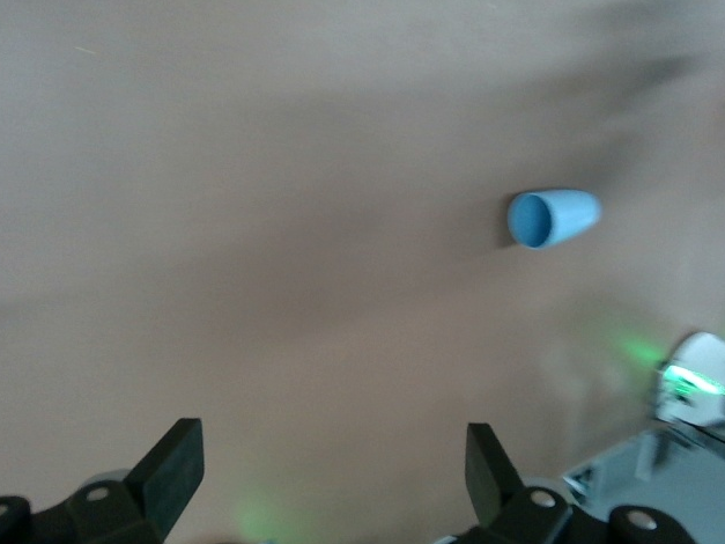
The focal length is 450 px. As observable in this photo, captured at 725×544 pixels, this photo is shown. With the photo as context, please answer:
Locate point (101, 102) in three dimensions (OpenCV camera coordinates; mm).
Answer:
(-239, -155, 409)

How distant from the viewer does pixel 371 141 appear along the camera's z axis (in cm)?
52.3

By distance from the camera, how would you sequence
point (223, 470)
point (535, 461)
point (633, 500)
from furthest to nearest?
point (633, 500), point (535, 461), point (223, 470)

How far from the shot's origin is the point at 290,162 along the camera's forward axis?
494 mm

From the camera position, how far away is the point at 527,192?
627 mm

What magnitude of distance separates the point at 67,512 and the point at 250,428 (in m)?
0.519

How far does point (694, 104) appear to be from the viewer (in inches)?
28.11

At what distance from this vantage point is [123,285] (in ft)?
1.535

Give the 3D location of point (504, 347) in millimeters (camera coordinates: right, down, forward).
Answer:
(232, 124, 728)

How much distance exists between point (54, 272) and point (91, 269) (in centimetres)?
3.2

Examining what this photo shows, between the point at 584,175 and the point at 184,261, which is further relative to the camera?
the point at 584,175

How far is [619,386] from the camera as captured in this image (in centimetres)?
89.9

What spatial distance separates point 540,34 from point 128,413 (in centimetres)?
68.0

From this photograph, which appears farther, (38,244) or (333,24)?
(333,24)

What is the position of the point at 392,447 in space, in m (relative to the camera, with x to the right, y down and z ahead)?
(0.048, 0.277, 0.703)

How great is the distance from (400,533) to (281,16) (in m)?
0.806

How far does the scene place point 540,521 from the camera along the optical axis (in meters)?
0.096

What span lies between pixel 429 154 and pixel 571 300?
0.387 metres

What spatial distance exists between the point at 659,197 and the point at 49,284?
886mm

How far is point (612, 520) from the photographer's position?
9.6 cm

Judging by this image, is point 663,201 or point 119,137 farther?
point 663,201

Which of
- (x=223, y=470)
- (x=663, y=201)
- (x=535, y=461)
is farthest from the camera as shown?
(x=535, y=461)

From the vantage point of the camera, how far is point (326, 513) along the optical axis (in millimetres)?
695
